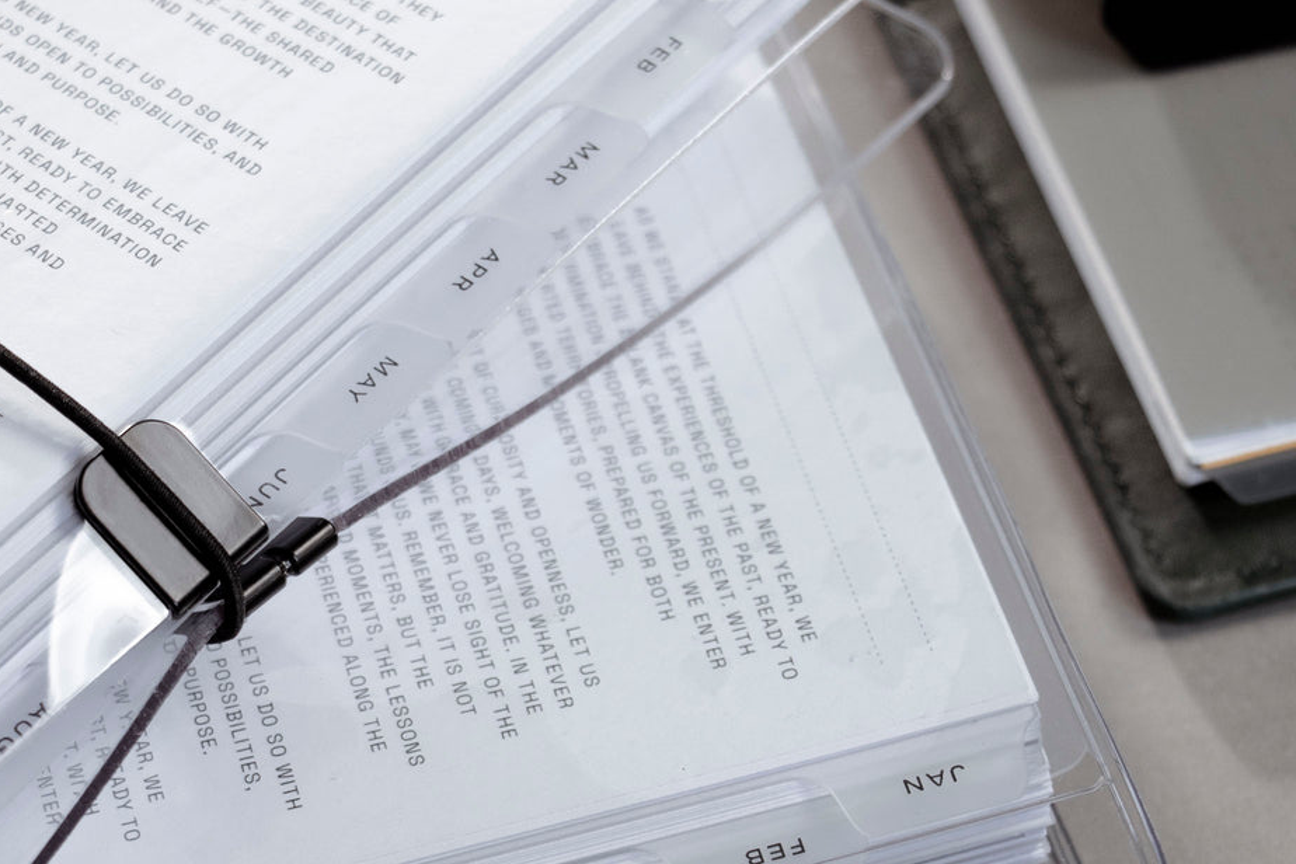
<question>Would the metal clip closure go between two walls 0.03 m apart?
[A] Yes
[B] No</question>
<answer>[A] Yes</answer>
